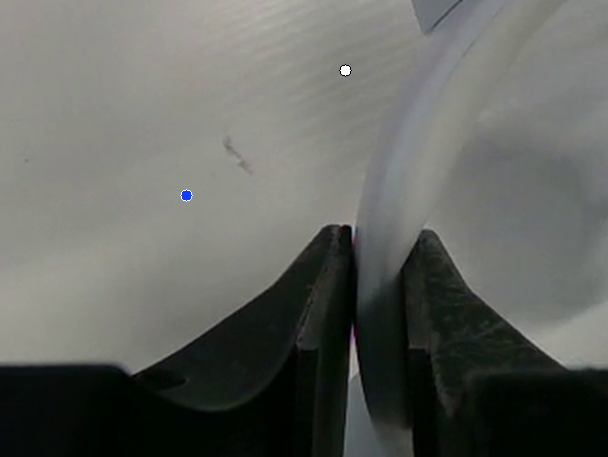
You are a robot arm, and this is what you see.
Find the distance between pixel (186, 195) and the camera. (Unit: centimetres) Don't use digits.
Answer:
Twenty-three centimetres.
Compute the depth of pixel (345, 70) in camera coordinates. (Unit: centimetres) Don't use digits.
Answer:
Twenty-three centimetres.
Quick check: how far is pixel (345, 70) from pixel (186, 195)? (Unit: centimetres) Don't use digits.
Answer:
Six centimetres.
